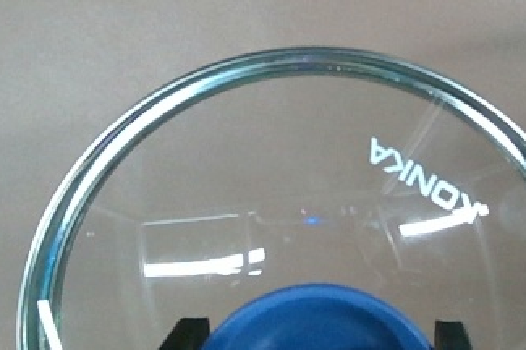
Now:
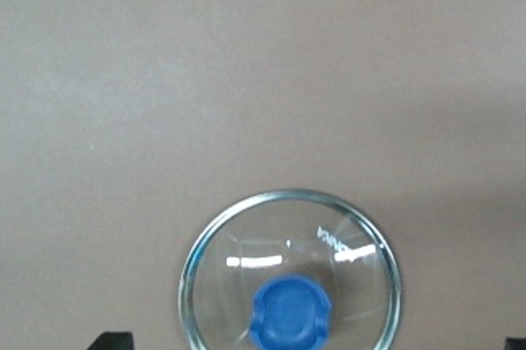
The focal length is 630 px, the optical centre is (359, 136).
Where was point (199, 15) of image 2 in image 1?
[70, 10]
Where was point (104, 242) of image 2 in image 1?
[9, 261]
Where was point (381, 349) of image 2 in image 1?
hidden
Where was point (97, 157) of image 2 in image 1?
out of view
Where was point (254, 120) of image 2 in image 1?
hidden
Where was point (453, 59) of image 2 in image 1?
[356, 25]
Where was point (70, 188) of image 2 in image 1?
out of view
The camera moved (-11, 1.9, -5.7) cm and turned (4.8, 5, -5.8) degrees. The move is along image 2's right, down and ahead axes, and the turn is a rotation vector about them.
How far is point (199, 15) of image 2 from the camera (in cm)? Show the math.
In image 1: (70, 10)
Lens distortion: small
Corrected for the turn = (70, 10) rotated by (-4.8, -5, 5.8) degrees = (18, 28)
Shift in x = 18 - 199 = -181 px
Pixels from centre = 18 - 359 = -341 px
Depth = (focal length * move right - pixels from centre * move ahead) / shift = (630 * (-11) - (-341) * (-5.7)) / (-181) = (-6930 - 1943.7) / (-181) = -8873.7 / (-181) = 49.0 cm
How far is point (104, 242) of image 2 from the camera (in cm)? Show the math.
In image 1: (9, 261)
Lens distortion: small
Corrected for the turn = (9, 261) rotated by (-4.8, -5, 5.8) degrees = (-89, 284)
Shift in x = -89 - 104 = -193 px
Pixels from centre = -89 - 359 = -448 px
Depth = (focal length * move right - pixels from centre * move ahead) / shift = (630 * (-11) - (-448) * (-5.7)) / (-193) = (-6930 - 2553.6) / (-193) = -9483.6 / (-193) = 49.1 cm
